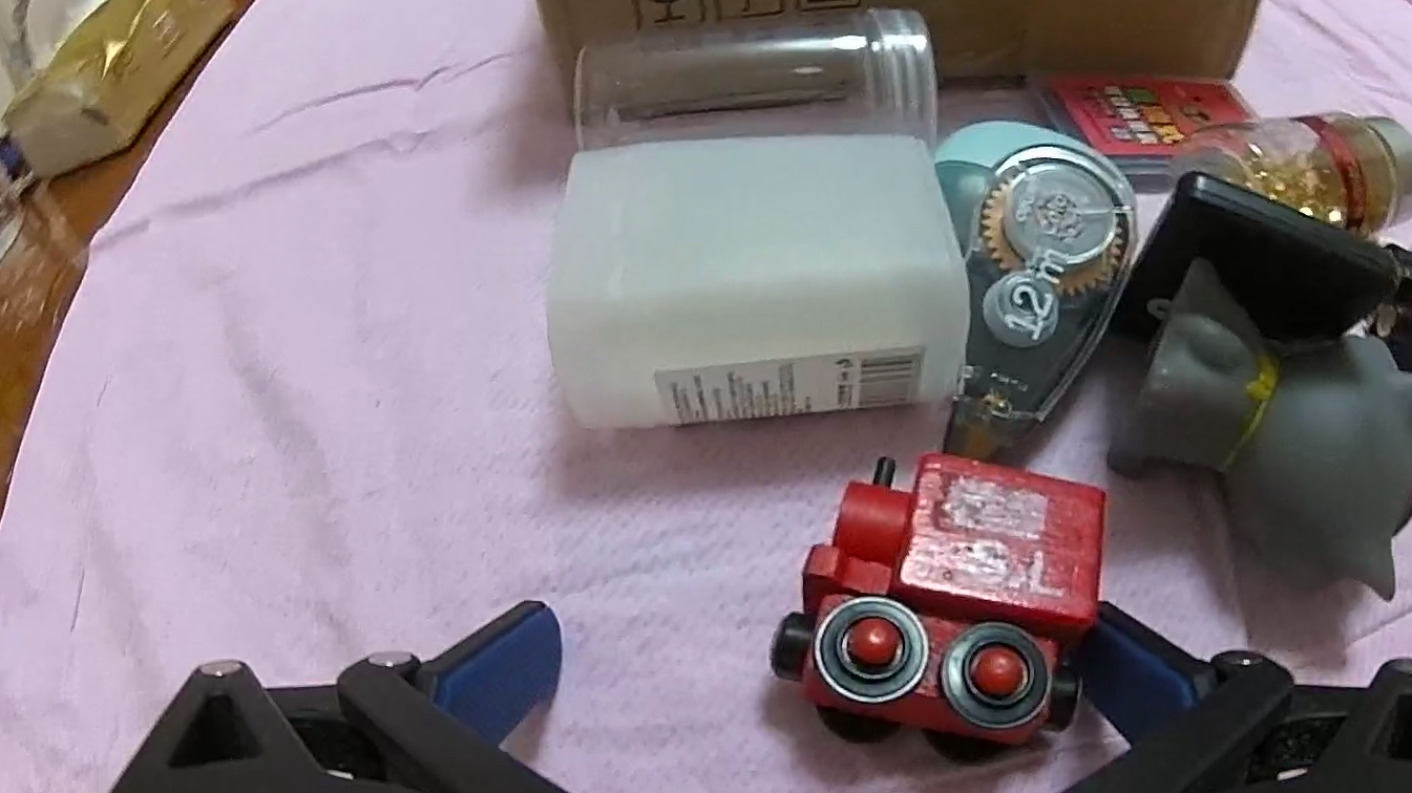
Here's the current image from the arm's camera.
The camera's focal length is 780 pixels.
Q1. If you measured from the camera, would the red wooden toy locomotive near <951, 593> or the pink cloth be closer?
A1. red wooden toy locomotive

Q2. How far does the toy cat near <1312, 442> sit from the red wooden toy locomotive near <951, 593> in inches? Just the number.
A2. 3.1

Q3. Tell me the distance from the camera to the translucent white plastic bottle. I need it in inches. Just the number.
A3. 5.9

Q4. Is the breadth of the translucent white plastic bottle smaller than 1.7 inches?
A4. No

Q5. What distance is the toy cat from the camera at in inches? Just the number.
A5. 5.1

